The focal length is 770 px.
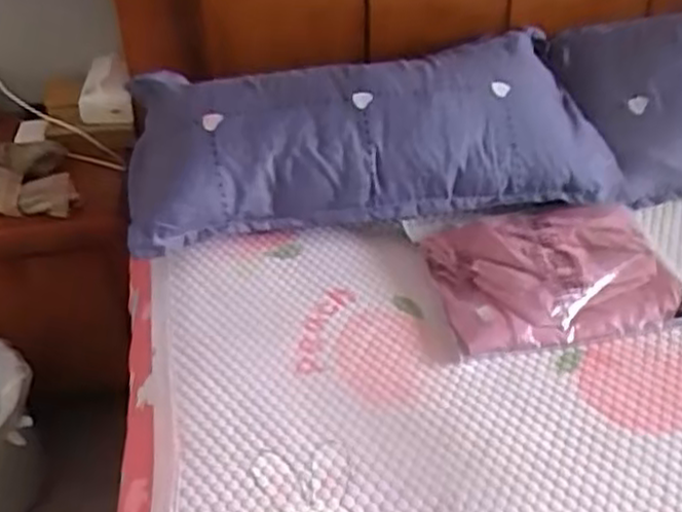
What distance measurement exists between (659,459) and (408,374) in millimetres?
292

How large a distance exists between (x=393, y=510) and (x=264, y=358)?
0.256 metres

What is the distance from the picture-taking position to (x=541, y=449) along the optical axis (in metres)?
0.851

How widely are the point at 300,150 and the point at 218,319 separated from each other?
0.248 metres

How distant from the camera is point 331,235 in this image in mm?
1100

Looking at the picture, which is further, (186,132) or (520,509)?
(186,132)

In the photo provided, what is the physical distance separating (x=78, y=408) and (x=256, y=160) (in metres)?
0.755

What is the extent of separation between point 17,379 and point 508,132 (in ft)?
2.894

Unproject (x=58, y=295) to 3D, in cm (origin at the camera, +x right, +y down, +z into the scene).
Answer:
(-50.2, 7.0, 134.9)

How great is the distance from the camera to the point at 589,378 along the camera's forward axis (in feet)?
3.057

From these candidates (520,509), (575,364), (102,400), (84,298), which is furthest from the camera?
(102,400)

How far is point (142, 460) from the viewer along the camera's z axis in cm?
87.0

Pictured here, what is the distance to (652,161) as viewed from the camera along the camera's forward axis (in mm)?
1161

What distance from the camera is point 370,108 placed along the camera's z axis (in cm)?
105.0

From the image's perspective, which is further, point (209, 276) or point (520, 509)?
point (209, 276)

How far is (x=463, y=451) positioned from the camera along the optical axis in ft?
2.802

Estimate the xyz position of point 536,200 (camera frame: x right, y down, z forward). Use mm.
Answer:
(280, -79, 1105)

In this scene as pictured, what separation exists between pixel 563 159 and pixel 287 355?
1.602 ft

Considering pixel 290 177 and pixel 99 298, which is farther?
pixel 99 298

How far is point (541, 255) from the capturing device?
1006 mm

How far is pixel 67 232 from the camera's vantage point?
1.243 meters

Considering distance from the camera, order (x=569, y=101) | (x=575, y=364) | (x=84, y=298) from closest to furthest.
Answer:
(x=575, y=364)
(x=569, y=101)
(x=84, y=298)

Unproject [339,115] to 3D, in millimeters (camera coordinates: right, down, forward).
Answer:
(-2, -194, 1061)
